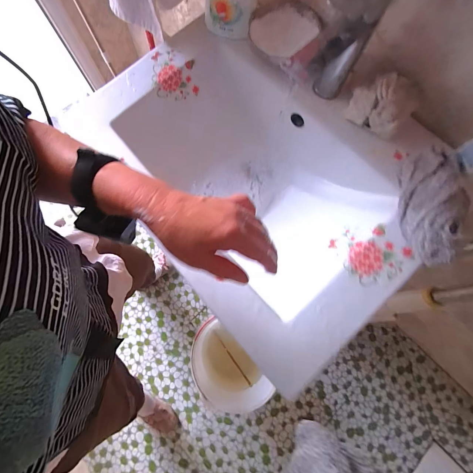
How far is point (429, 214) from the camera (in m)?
0.37
